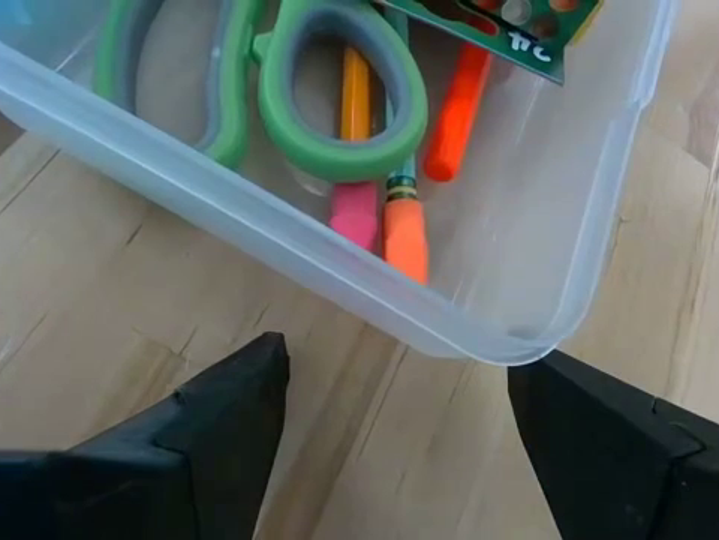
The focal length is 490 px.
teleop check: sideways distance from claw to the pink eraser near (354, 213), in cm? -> 1.2 cm to the left
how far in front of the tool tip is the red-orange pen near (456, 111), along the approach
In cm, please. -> 4.1 cm
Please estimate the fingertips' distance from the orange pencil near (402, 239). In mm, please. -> 27 mm
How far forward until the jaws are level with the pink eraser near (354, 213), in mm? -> 14 mm
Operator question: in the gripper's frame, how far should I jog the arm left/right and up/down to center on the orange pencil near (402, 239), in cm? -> 0.1 cm to the left, then 2.5 cm up
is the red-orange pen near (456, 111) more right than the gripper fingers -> yes
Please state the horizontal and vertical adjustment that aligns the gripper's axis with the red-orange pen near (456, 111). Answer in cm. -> 1.5 cm to the right, then 5.2 cm up
